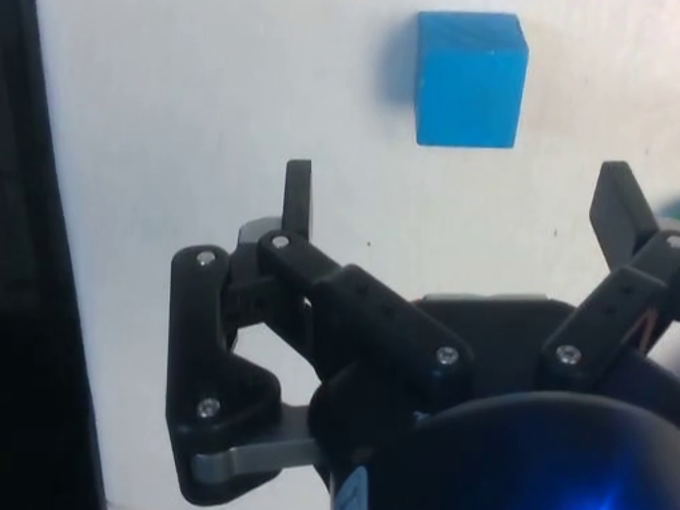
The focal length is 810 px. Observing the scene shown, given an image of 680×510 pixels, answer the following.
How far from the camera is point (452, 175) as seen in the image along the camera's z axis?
0.471 metres

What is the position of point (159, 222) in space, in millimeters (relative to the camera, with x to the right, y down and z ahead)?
(-109, -20, 498)

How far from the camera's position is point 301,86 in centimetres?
44.3

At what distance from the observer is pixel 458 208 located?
0.484m

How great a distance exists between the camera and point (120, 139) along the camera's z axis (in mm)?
467

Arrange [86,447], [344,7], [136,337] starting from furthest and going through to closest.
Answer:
[86,447] > [136,337] > [344,7]

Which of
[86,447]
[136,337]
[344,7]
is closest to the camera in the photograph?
[344,7]

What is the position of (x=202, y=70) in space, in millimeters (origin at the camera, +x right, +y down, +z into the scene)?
(-73, -98, 440)

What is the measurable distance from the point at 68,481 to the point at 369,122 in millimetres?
393

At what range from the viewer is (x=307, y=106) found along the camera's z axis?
1.475 feet

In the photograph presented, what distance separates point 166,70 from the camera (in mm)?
441

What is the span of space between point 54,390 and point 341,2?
0.347 metres

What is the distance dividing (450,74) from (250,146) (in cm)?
13.4

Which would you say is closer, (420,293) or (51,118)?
(51,118)

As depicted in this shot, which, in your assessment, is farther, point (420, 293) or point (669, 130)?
point (420, 293)

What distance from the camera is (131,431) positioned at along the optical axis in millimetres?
610

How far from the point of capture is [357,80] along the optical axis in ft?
1.445

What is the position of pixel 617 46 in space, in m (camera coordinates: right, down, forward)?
(0.143, -0.108, 0.425)

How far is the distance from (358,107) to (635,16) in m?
0.148

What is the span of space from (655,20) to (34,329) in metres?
0.423

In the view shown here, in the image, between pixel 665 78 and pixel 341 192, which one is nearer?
pixel 665 78

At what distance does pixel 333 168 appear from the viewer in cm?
47.1

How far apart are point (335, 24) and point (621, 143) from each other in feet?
0.563
